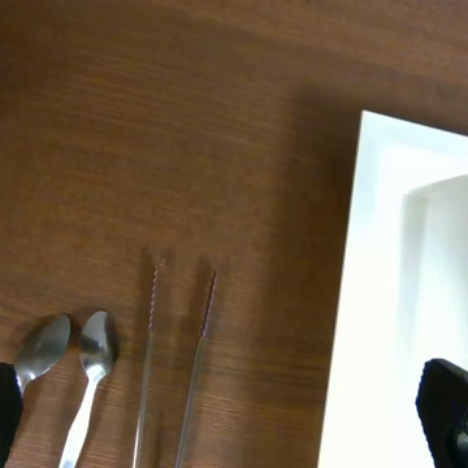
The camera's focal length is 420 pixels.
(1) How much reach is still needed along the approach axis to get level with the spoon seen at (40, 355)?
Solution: 13.3 centimetres
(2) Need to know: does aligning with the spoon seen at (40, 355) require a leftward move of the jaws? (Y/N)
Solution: Y
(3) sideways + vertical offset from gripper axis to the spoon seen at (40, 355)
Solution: 11.4 centimetres to the left / 11.2 centimetres down
